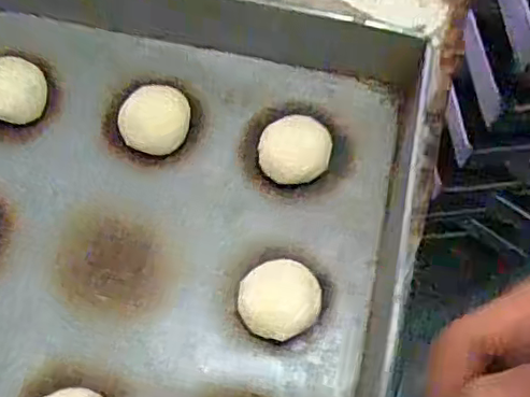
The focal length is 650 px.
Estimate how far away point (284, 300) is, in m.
0.460
